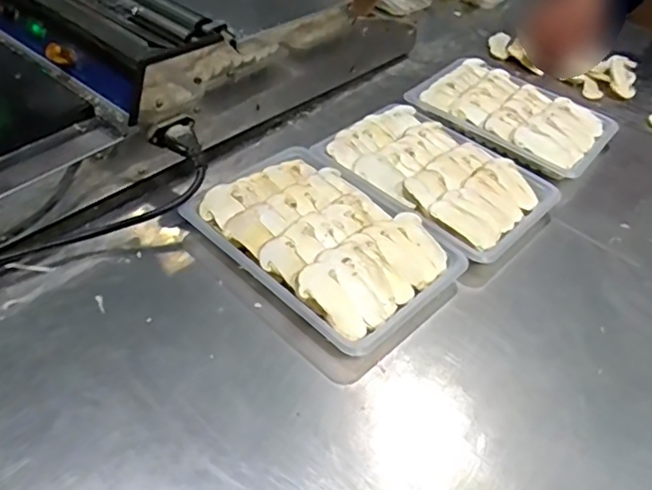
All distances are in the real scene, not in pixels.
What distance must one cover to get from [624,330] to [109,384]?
15.52 inches

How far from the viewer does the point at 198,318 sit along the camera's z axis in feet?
1.409

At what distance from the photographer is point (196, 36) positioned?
511 mm

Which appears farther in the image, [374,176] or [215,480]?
[374,176]

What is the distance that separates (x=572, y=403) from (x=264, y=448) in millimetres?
223

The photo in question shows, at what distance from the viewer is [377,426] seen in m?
0.379

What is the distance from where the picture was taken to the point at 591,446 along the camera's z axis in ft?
1.274

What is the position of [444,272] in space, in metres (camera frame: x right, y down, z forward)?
(0.097, 0.022, 0.465)

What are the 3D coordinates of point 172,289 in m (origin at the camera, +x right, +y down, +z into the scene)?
(-0.121, 0.035, 0.450)

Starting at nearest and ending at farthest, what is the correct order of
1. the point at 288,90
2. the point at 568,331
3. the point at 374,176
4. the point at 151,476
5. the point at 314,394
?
1. the point at 151,476
2. the point at 314,394
3. the point at 568,331
4. the point at 374,176
5. the point at 288,90

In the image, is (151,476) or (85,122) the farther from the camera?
(85,122)

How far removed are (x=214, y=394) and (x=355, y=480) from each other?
0.355 ft

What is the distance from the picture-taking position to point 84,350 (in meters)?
0.399

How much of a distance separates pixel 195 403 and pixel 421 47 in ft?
2.004

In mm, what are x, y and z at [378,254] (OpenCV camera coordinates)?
(42, 7, 456)

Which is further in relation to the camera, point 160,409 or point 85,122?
point 85,122

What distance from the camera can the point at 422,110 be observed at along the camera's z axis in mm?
642

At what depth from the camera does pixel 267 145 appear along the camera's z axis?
0.607m

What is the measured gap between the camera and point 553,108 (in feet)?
2.118

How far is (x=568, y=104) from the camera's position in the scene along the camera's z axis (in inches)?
26.24

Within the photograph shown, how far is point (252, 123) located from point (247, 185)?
0.389 ft

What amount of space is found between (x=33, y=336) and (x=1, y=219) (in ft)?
0.329

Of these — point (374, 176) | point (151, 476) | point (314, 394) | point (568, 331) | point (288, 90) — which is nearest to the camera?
point (151, 476)
